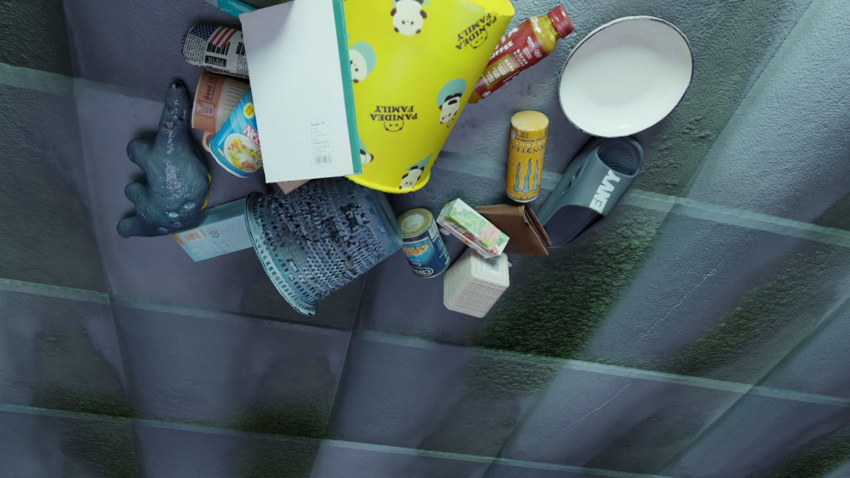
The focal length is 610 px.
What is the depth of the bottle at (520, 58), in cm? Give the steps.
Edge pixels: (468, 99), (574, 29)
True size: about 17.8 cm
Size in the image = sqrt((574 - 468)^2 + (99 - 29)^2) = 127 px
Depth = focal length * true size / size in the image = 610 * 17.8 / 127 = 85.5 cm
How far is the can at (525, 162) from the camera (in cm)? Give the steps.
Edge pixels: (530, 110), (521, 202)
True size: about 15.0 cm
Size in the image = sqrt((530 - 521)^2 + (202 - 110)^2) = 92 px
Depth = focal length * true size / size in the image = 610 * 15.0 / 92 = 99.5 cm
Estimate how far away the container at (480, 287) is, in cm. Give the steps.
Edge pixels: (469, 247), (470, 315)
True size: about 12.8 cm
Size in the image = sqrt((470 - 469)^2 + (315 - 247)^2) = 68 px
Depth = focal length * true size / size in the image = 610 * 12.8 / 68 = 114.8 cm
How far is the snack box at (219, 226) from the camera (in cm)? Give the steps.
Edge pixels: (172, 237), (257, 193)
True size: about 17.1 cm
Size in the image = sqrt((257 - 172)^2 + (237 - 193)^2) = 96 px
Depth = focal length * true size / size in the image = 610 * 17.1 / 96 = 108.7 cm
